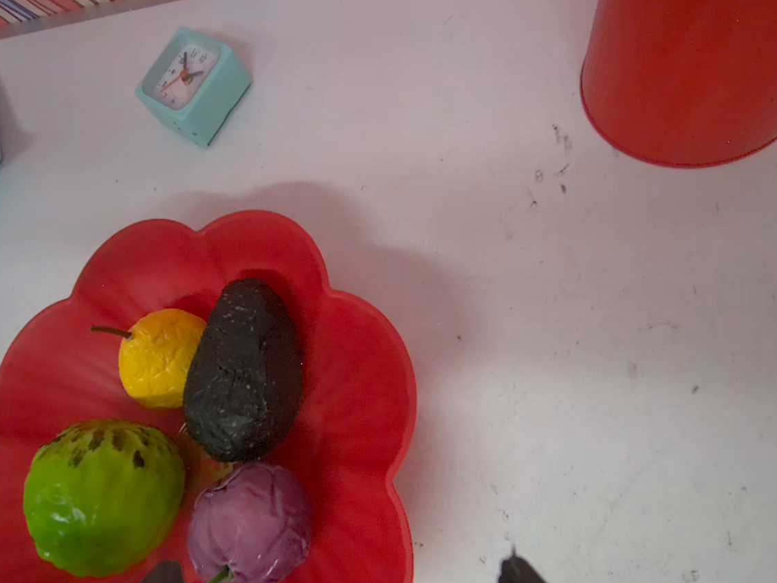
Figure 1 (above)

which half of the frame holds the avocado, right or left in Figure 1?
Left
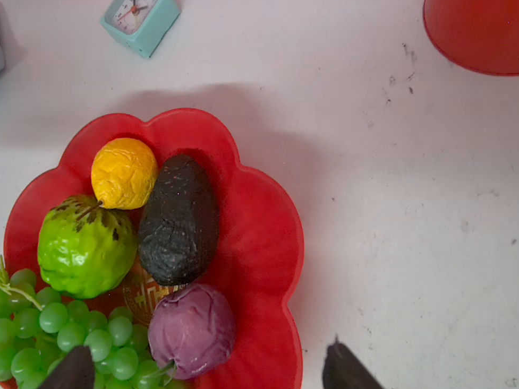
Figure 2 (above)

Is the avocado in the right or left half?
Left
